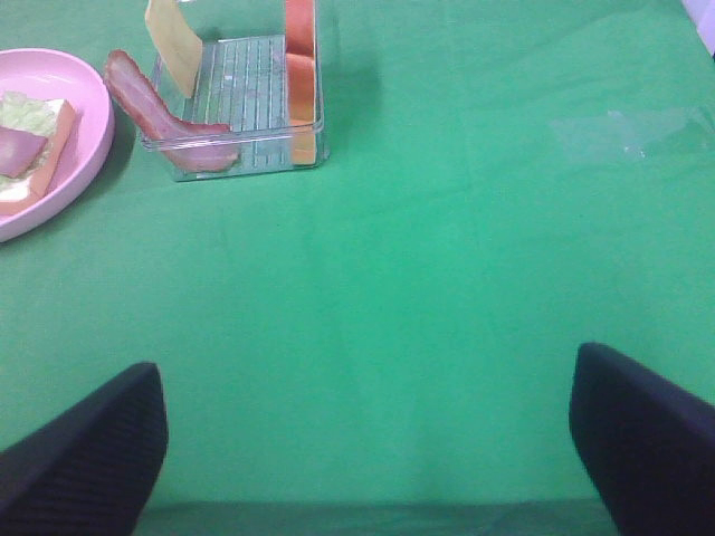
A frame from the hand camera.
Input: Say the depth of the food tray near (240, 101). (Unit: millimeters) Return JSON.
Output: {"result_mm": 479}
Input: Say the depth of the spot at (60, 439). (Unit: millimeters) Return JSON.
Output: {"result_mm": 87}
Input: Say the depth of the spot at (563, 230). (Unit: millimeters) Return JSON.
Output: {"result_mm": 382}
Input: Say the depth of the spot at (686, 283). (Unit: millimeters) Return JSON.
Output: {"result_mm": 354}
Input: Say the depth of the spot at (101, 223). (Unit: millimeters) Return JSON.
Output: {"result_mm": 417}
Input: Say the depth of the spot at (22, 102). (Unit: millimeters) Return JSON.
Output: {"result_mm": 457}
